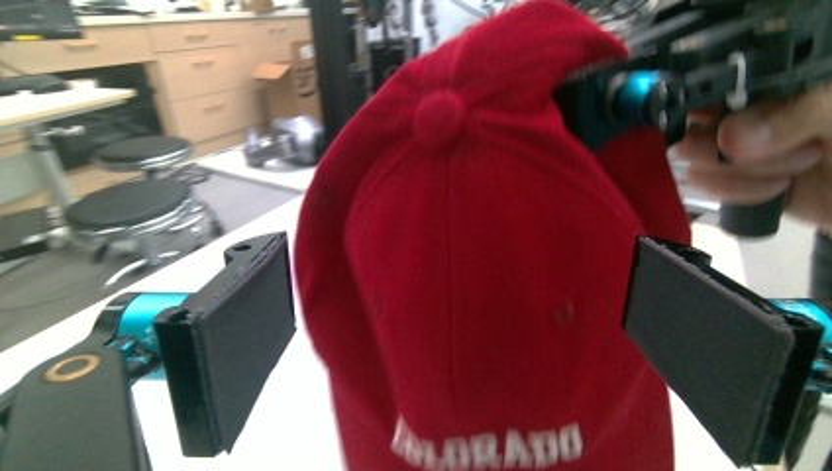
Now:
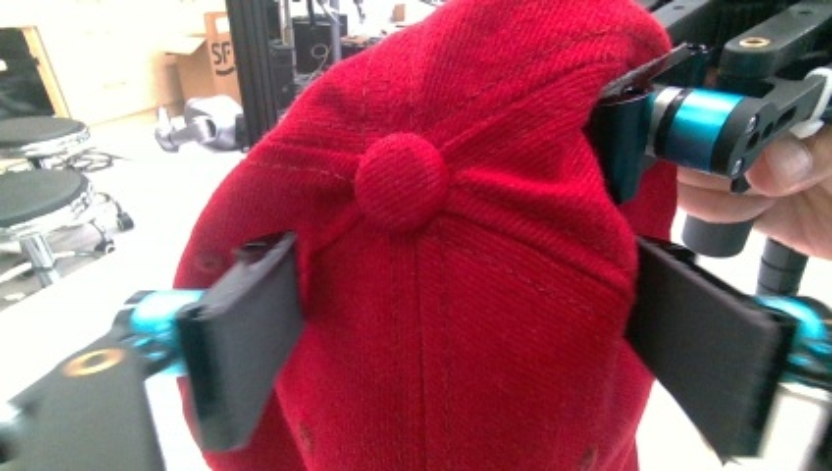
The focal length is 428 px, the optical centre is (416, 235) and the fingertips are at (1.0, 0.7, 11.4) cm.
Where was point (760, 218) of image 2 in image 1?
[787, 202]
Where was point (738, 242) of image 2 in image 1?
[771, 224]
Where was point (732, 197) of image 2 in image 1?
[745, 179]
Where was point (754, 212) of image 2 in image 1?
[772, 194]
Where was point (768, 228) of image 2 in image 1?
[798, 212]
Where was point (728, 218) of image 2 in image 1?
[750, 200]
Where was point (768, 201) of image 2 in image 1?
[780, 181]
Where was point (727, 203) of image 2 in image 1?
[742, 185]
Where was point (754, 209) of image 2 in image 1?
[770, 190]
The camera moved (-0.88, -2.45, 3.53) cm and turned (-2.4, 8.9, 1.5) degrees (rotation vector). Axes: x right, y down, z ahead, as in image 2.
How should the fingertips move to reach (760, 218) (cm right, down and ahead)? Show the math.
Same point in image 1: (787, 202)
Lens distortion: small
Without the rotation = (787, 202) rotated by (2.4, -8.9, -1.5) degrees = (684, 181)
Disparity in x = 684 − 760 = -76 px
Pixels from centre = 684 − 416 = 268 px
Depth = (focal length × move right − pixels from centre × move ahead) ÷ disparity = (428 × (-0.88) − 268 × 3.53) ÷ (-76) = (-376.64 − 946.04) ÷ (-76) = -1322.68 ÷ (-76) = 17.4 cm
Right of the camera ≈ 14.2 cm
Down from the camera ≈ -0.7 cm
From the fingertips = (right, down, depth) − fingertips = (14.2, -0.7, 17.4) − (1.0, 0.7, 11.4) = (13.2, -1.4, 6.0) cm
Between the fingers? no
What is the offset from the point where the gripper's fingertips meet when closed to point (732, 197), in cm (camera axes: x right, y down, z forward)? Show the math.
Same point in image 1: (745, 179)
Lens distortion: small
Without the rotation = (745, 179) rotated by (2.4, -8.9, -1.5) degrees = (650, 160)
Disparity in x = 650 − 732 = -82 px
Pixels from centre = 650 − 416 = 234 px
Depth = (focal length × move right − pixels from centre × move ahead) ÷ disparity = (428 × (-0.88) − 234 × 3.53) ÷ (-82) = (-376.64 − 826.02) ÷ (-82) = -1202.66 ÷ (-82) = 14.7 cm
Right of the camera = (x − centre x) × depth ÷ focal length = (732 − 416) × 14.7 ÷ 428 = 10.9 cm
Down from the camera = (y − centre y) × depth ÷ focal length = (197 − 235) × 14.7 ÷ 428 = -1.3 cm
From the fingertips = (right, down, depth) − fingertips = (10.9, -1.3, 14.7) − (1.0, 0.7, 11.4) = (9.9, -2.0, 3.3) cm
Between the fingers? no
